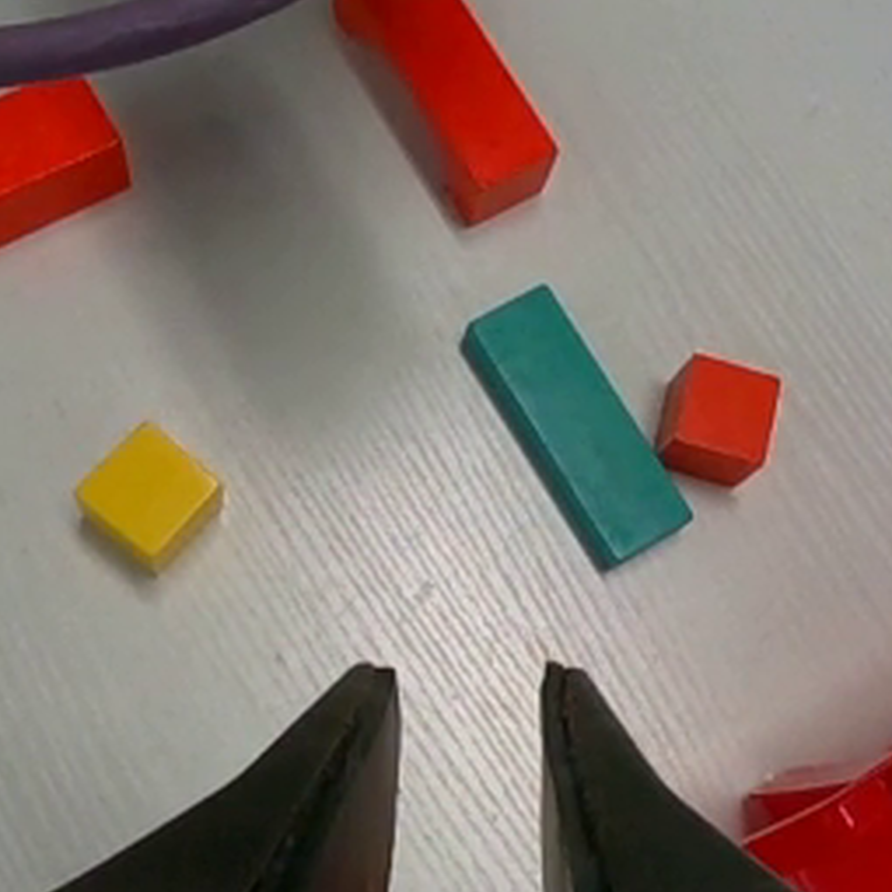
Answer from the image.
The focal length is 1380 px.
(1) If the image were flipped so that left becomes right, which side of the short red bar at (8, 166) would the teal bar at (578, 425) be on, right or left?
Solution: left
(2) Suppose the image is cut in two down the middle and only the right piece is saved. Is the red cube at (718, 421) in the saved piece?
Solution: yes
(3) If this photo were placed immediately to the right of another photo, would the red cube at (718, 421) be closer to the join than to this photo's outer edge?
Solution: no
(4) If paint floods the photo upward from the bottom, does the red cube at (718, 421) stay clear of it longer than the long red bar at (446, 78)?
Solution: no
